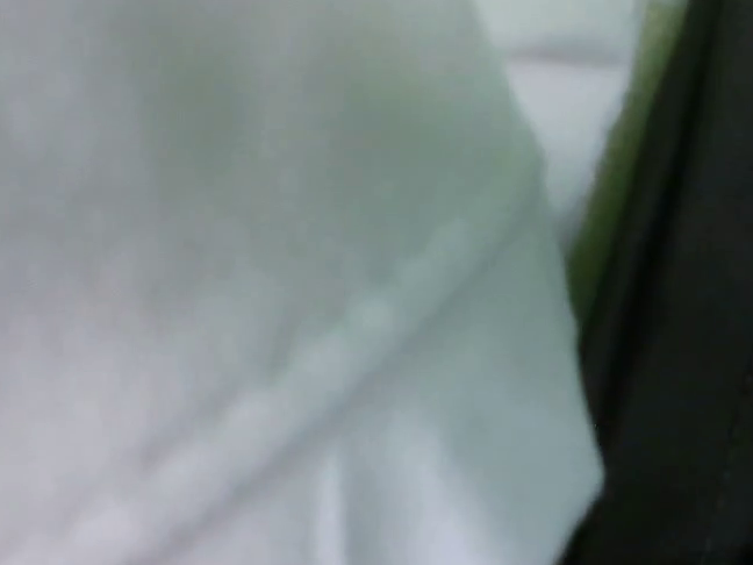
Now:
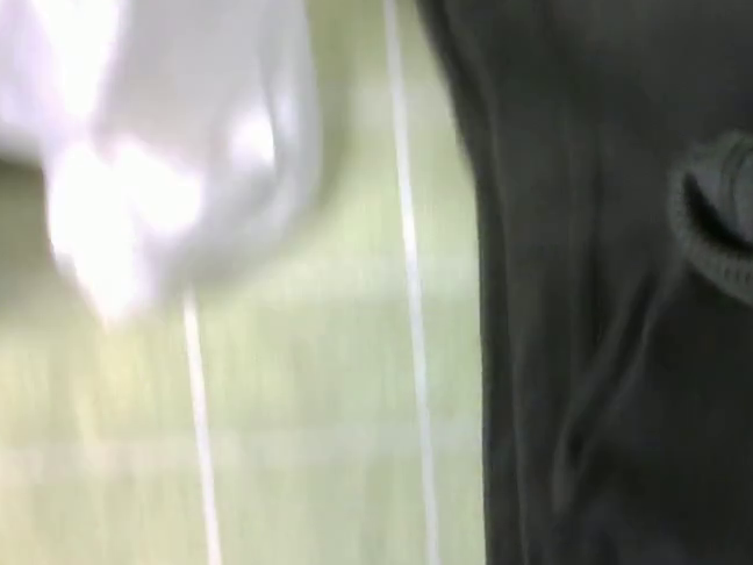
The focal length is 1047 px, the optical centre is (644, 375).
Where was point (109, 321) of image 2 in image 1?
out of view
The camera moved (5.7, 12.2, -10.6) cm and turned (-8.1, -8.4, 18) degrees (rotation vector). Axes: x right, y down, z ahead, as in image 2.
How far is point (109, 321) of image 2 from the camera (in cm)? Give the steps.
Match in image 1: out of view, so can't triangulate
Depth by eye ≈ 22.8 cm
